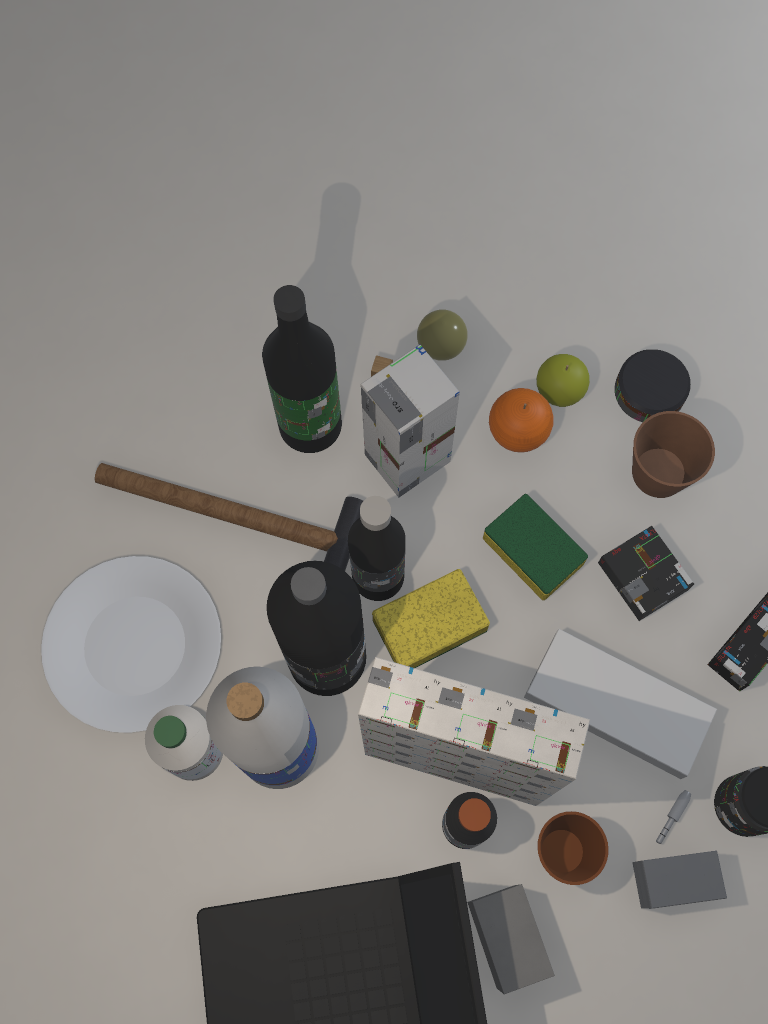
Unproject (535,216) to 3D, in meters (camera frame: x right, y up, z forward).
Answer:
(0.194, 0.378, 1.470)

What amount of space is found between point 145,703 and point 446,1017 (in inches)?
17.96

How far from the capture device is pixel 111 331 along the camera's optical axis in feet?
4.661

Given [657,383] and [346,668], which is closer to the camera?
[346,668]

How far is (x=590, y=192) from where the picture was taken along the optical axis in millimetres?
1481

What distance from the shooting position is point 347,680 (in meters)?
1.227

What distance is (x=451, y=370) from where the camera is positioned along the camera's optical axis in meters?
1.401

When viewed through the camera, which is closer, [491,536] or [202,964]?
[202,964]

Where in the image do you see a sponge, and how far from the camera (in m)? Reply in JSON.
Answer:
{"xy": [534, 546], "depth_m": 1.292}

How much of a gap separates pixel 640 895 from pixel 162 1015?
0.505 m

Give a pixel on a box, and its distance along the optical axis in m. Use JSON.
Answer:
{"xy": [622, 704], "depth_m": 1.236}

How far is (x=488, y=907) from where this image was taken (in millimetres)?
1123

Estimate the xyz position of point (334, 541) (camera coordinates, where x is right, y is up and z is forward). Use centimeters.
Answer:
(-5.6, -3.3, 130.5)

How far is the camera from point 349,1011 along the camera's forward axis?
3.801ft

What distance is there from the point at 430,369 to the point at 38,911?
2.288ft

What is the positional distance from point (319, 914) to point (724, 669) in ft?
1.659

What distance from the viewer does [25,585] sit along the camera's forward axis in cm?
131.6

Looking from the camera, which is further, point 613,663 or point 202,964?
point 613,663

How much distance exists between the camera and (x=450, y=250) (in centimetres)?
145.4
